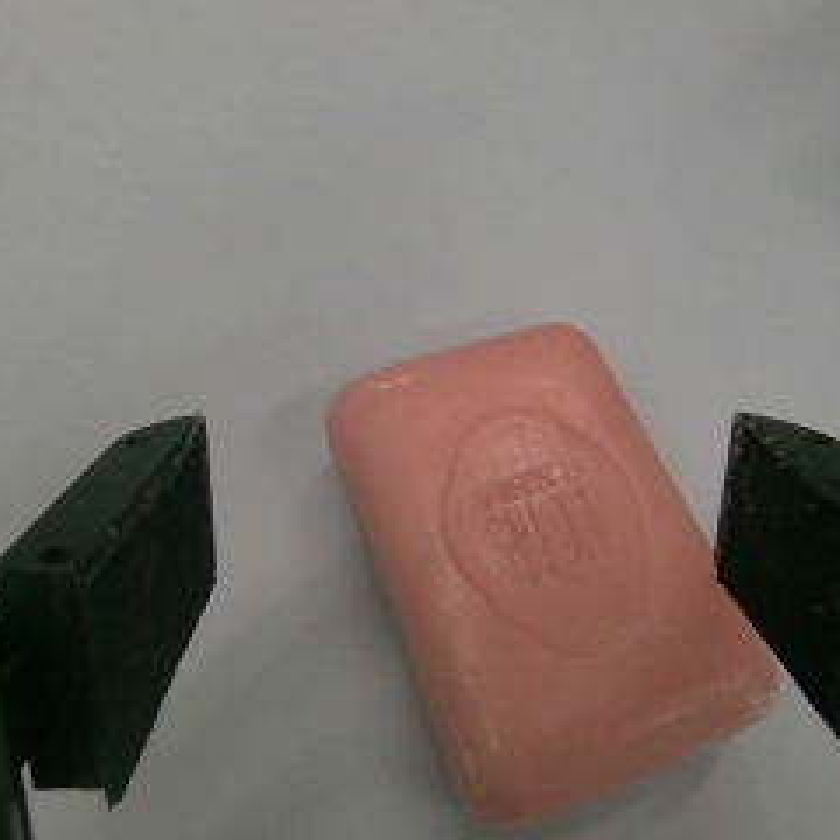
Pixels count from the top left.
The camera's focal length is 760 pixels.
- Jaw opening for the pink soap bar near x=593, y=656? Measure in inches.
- I'd estimate 2 in.
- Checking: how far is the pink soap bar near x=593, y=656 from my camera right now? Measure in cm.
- It's about 11 cm away.
